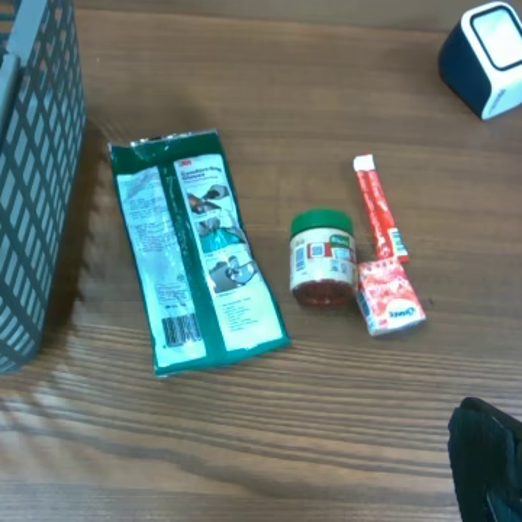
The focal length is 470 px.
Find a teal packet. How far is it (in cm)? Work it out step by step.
Location: (209, 302)
Edges: (135, 262), (246, 239)
Size in pixels = √((246 − 135)² + (262 − 239)²) = 113 px
Actual size ≈ 12.3 cm
Distance = focal length × actual size / size in pixels = 470 × 12.3 / 113 = 51.2 cm
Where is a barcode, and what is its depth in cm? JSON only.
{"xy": [180, 326], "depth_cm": 47.5}
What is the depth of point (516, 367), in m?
0.482
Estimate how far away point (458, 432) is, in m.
0.089
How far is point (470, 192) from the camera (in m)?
0.580
